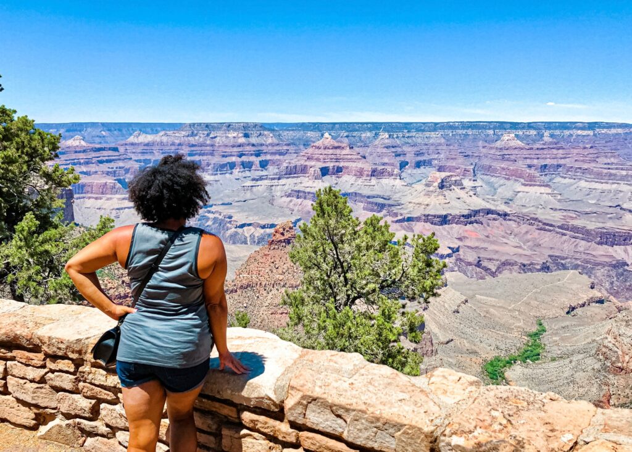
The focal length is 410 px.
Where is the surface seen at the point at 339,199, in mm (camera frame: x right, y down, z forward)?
(718, -811, 12336)

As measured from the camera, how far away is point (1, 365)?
4.54 meters

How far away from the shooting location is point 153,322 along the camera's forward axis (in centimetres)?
304

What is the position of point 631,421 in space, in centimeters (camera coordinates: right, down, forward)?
(226, 140, 293)

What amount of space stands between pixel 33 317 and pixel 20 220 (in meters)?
11.2

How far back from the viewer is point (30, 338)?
4332 millimetres

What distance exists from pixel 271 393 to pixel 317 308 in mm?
8718

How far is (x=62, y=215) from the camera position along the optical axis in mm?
14125

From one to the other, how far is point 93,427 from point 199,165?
3.04 m

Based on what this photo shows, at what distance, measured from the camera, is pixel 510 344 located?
6231 centimetres

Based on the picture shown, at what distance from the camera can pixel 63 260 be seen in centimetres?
1254

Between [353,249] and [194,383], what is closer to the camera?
[194,383]

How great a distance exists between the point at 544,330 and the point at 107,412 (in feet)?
262

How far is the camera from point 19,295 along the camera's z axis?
12180 millimetres

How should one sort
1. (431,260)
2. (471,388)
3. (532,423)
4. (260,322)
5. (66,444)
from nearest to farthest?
(532,423)
(471,388)
(66,444)
(431,260)
(260,322)

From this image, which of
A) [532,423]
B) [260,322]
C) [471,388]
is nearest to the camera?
[532,423]

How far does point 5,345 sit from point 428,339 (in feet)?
182

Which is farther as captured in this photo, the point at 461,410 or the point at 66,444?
the point at 66,444

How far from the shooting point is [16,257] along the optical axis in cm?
1136

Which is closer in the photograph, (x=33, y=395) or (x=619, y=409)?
(x=619, y=409)

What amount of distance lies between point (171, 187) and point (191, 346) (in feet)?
3.92

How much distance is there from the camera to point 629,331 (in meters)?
43.2

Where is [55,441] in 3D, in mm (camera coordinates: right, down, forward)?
(-2803, 2312, 4391)
